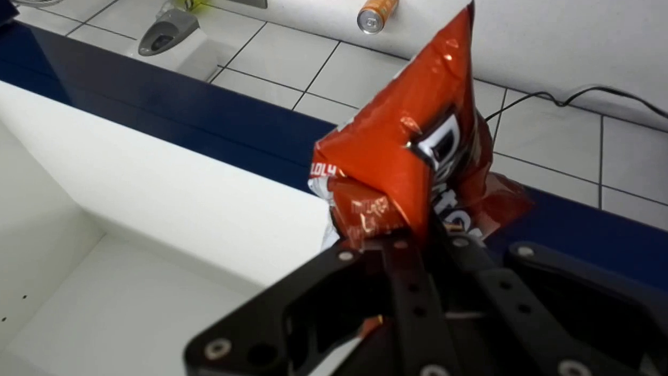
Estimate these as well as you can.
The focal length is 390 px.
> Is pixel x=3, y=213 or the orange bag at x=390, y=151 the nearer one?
the orange bag at x=390, y=151
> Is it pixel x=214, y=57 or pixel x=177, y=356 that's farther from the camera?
pixel x=214, y=57
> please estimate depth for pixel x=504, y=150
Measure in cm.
76.1cm
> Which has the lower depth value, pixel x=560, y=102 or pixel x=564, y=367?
pixel x=564, y=367
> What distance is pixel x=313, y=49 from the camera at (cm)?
92.7cm
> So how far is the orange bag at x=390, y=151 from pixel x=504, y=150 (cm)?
70.0cm
